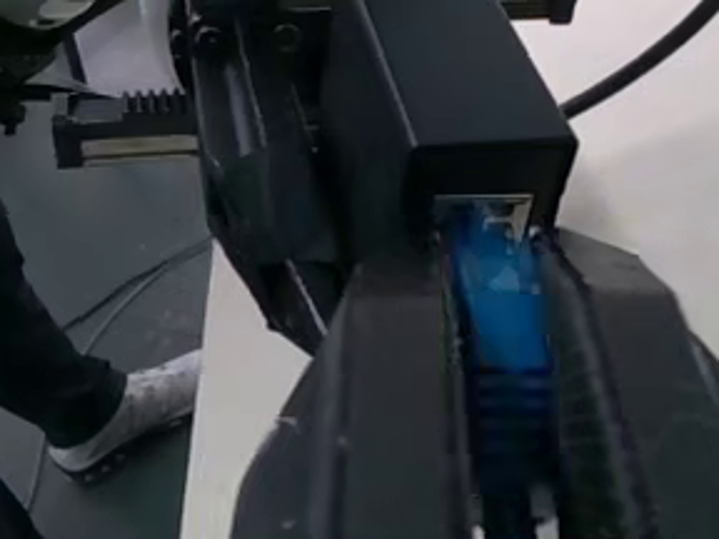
the spot at pixel (438, 96) depth value:
4.2 in
the spot at pixel (405, 305) camera range:
2.9 in
farther one between the spot at pixel (488, 53) and the spot at pixel (645, 363):
The spot at pixel (488, 53)
